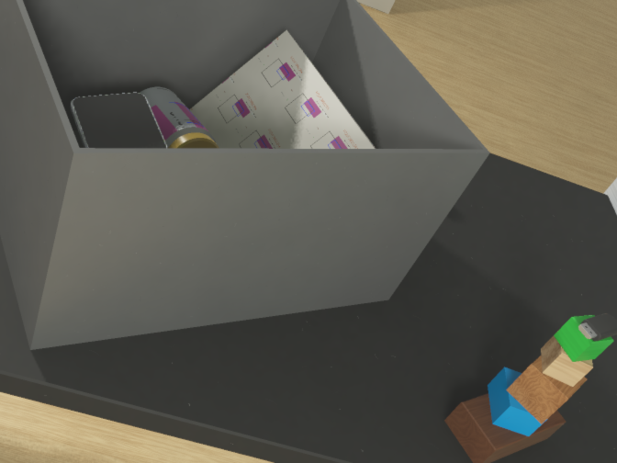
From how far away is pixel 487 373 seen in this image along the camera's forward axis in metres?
0.81

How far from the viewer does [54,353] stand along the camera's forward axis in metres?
0.62

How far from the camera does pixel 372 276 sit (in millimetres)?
781

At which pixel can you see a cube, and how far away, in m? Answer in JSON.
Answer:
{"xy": [562, 364], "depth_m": 0.663}

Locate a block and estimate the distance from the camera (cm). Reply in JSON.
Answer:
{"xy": [578, 342], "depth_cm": 64.5}

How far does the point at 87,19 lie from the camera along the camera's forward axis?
74.2 cm

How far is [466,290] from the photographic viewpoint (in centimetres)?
90.8

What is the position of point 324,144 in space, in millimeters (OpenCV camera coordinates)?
(16, -89, 750)

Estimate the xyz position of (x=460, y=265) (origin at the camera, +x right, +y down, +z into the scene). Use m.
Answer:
(0.194, 0.043, 0.942)

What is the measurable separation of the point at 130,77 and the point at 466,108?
86.37 inches

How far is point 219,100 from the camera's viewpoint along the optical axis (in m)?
0.84

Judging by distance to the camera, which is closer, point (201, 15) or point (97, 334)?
point (97, 334)

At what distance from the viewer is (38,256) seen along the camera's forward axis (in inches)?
22.55

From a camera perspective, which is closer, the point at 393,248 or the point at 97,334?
the point at 97,334

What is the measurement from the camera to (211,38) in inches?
32.63

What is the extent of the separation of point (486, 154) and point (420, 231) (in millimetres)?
104

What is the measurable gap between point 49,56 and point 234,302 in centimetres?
32.6

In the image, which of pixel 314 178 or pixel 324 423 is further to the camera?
pixel 324 423

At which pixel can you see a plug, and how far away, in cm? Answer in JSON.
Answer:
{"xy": [600, 327], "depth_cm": 63.6}

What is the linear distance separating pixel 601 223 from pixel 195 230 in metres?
0.80
